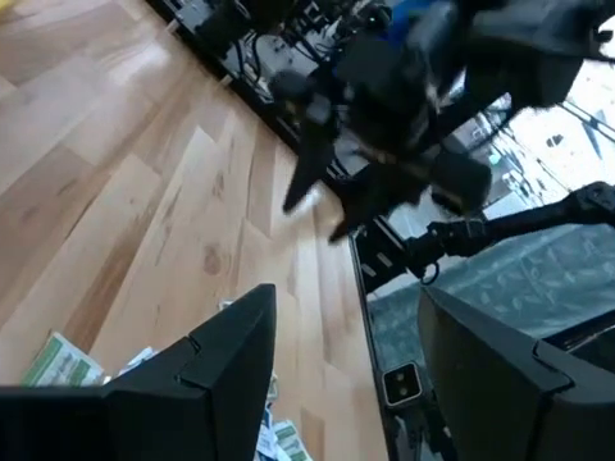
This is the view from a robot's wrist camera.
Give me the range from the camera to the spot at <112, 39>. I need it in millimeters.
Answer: 470 millimeters
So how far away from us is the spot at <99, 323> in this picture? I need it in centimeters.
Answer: 25 centimeters
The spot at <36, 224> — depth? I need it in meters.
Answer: 0.26 meters
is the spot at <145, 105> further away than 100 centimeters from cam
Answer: No
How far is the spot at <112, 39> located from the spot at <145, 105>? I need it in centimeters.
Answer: 10 centimeters
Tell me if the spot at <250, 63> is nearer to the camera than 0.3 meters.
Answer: No
